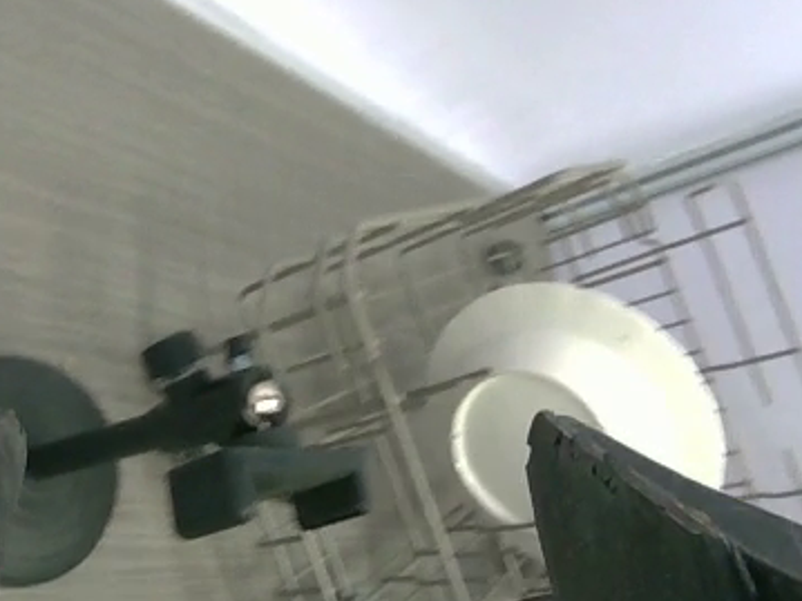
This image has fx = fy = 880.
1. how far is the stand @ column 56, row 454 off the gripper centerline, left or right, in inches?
left 4.0 in
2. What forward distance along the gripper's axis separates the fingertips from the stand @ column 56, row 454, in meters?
0.129 m
